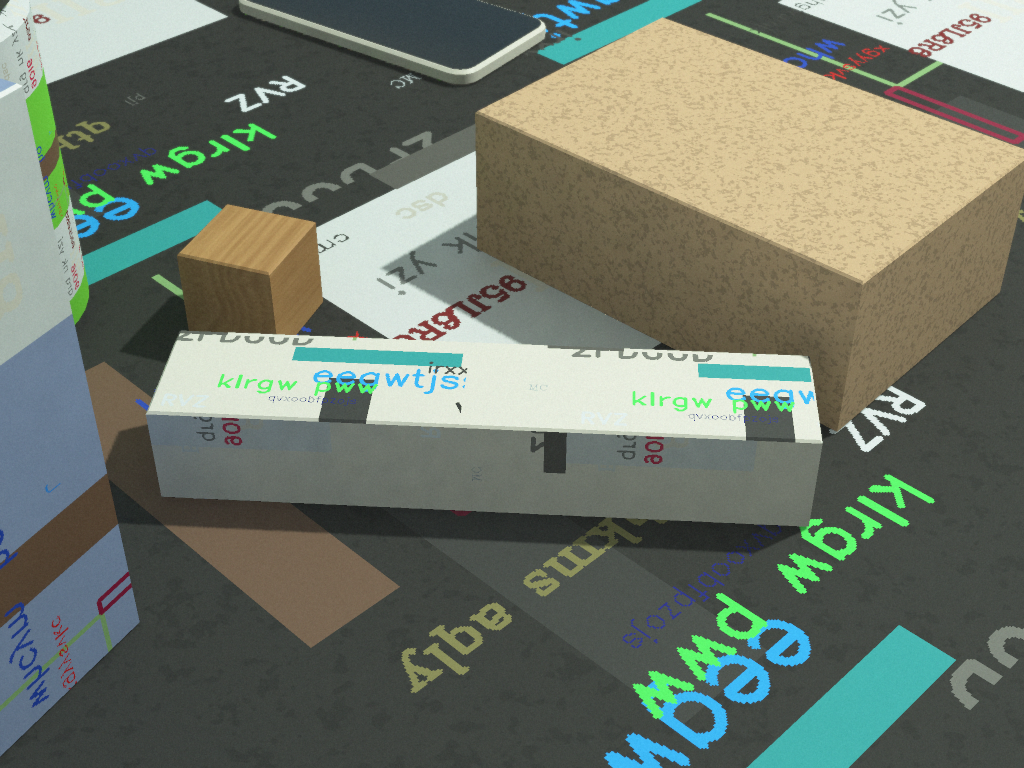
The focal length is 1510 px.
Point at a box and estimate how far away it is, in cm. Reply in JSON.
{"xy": [488, 427], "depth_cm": 46.5}
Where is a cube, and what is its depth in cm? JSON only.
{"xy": [251, 273], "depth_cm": 53.3}
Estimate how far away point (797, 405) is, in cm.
47.3
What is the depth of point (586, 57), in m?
0.61
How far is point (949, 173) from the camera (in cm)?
53.4
